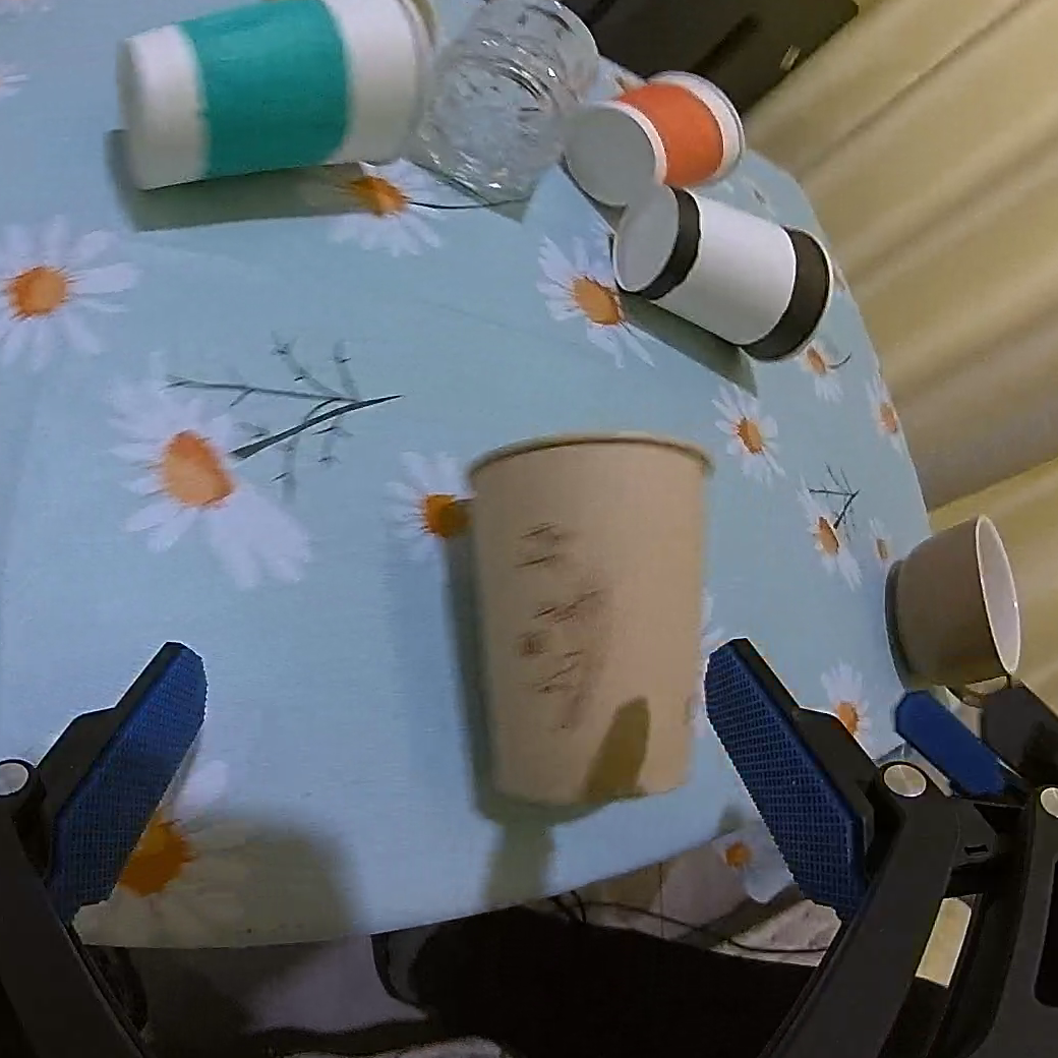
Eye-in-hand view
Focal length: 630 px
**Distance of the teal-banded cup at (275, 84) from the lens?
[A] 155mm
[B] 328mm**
A

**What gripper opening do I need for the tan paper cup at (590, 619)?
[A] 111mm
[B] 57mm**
B

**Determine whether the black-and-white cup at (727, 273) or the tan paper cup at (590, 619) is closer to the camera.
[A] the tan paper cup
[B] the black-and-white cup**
A

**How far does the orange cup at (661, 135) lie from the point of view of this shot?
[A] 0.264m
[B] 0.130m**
A

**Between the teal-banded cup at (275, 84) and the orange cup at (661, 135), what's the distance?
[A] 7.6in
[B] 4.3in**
A

